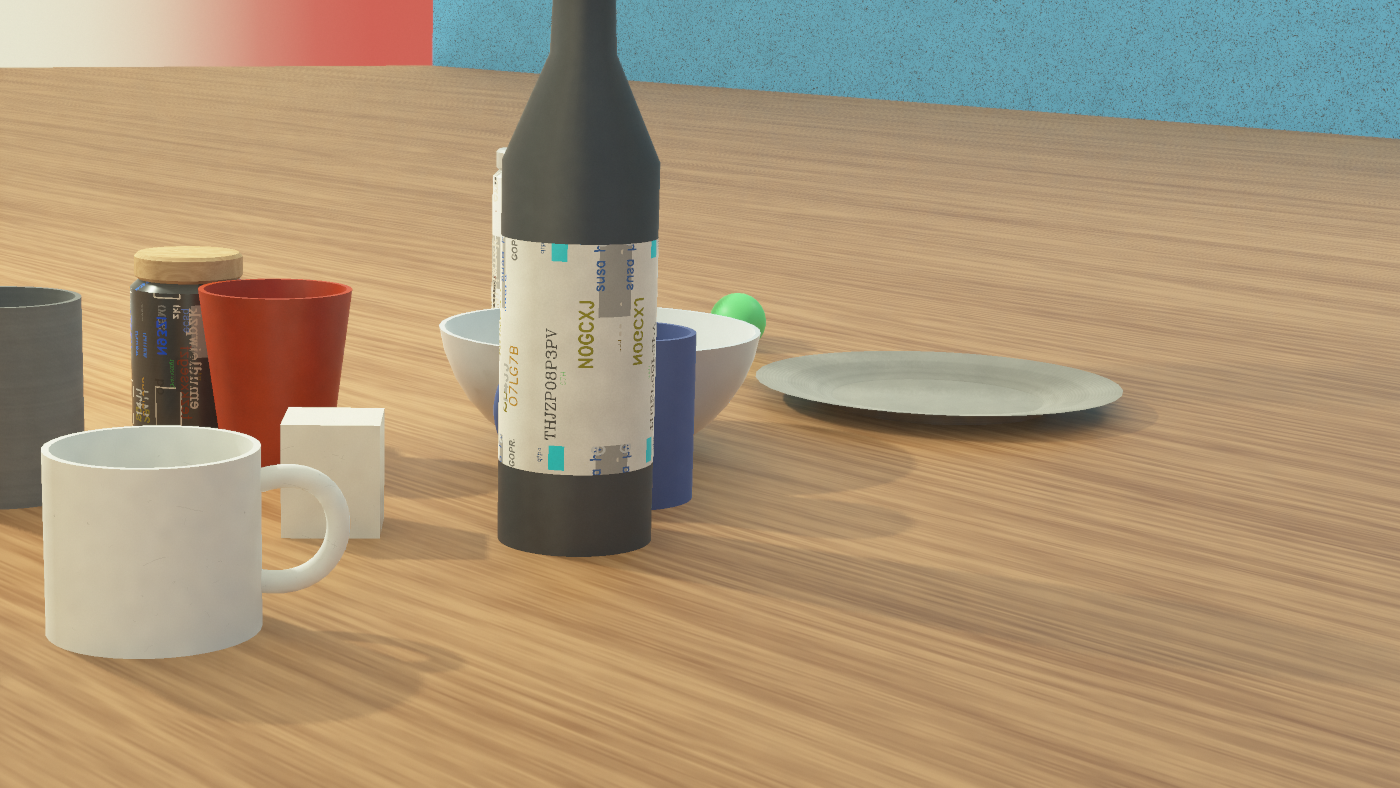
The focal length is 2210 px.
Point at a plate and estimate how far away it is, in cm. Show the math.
Position in the image: (939, 386)
Edge pixels: (759, 380), (1120, 396)
Size in pixels = √((1120 − 759)² + (396 − 380)²) = 361 px
Real size ≈ 23.6 cm
Depth = focal length × real size / size in pixels = 2210 × 23.6 / 361 = 144.5 cm
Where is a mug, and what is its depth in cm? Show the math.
Position in the image: (167, 539)
Edge pixels: (43, 544), (348, 536)
Size in pixels = √((348 − 43)² + (544 − 536)²) = 305 px
Real size ≈ 12.3 cm
Depth = focal length × real size / size in pixels = 2210 × 12.3 / 305 = 89.1 cm
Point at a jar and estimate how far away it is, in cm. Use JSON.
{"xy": [174, 333], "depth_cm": 125.6}
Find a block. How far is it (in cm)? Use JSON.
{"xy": [339, 457], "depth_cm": 107.2}
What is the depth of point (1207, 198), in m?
3.07
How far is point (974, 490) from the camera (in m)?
1.22
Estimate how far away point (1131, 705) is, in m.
0.86
